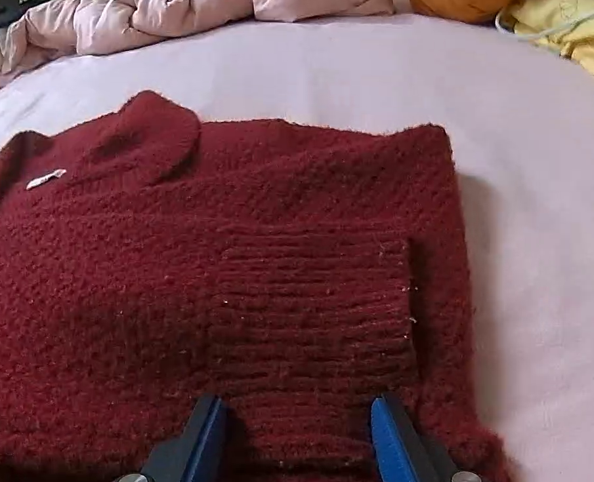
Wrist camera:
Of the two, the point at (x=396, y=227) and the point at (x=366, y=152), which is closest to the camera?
The point at (x=396, y=227) is closer to the camera.
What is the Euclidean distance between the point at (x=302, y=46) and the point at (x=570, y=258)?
Looks like 41.7 cm.
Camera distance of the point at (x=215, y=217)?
The point at (x=215, y=217) sits about 16.6 cm away.
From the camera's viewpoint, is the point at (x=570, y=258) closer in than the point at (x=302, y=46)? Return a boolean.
True
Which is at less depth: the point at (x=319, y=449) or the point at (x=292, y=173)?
Going with the point at (x=319, y=449).
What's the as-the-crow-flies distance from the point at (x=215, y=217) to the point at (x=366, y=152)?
Roughly 7.3 cm.
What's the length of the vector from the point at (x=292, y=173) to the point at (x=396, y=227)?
approx 5.5 cm
